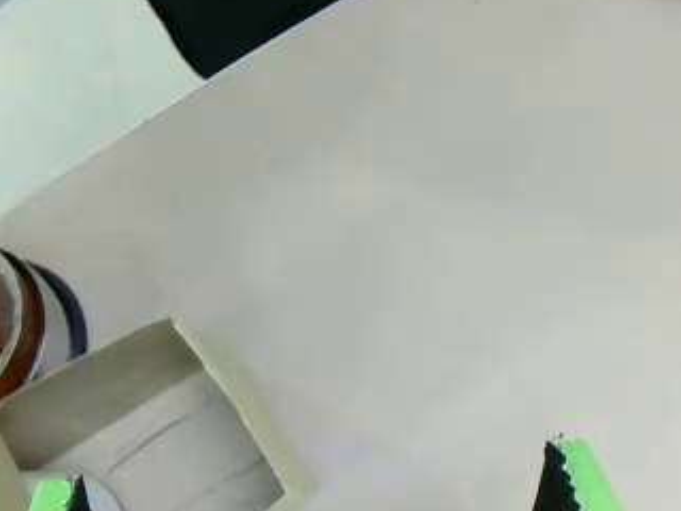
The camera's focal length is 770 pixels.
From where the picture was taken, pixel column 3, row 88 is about one hundred fifty-four centimetres away.
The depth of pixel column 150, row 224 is forty centimetres.
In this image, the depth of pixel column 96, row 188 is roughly forty-two centimetres.
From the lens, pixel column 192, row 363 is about thirty-six centimetres away.
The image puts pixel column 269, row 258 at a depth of thirty-nine centimetres.
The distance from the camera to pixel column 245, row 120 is forty-two centimetres.
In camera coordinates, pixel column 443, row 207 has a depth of thirty-nine centimetres.
